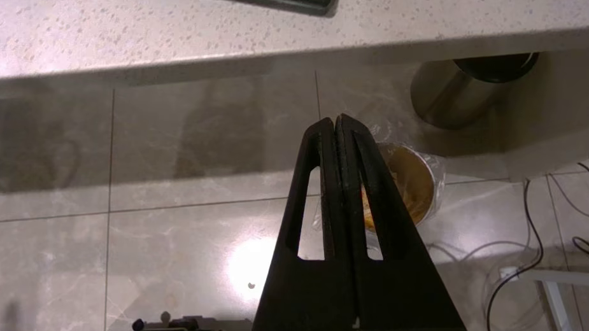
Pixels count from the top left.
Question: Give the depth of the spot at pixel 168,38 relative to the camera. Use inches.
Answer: ~12.4 in.

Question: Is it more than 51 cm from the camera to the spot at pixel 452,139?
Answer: Yes.

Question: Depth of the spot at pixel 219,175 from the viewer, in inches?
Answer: ~46.5 in.

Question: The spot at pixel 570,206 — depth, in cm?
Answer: ~111.8 cm.

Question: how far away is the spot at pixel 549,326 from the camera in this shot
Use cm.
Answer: ~105.8 cm.

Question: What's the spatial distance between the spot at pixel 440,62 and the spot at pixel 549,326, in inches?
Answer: ~29.0 in.

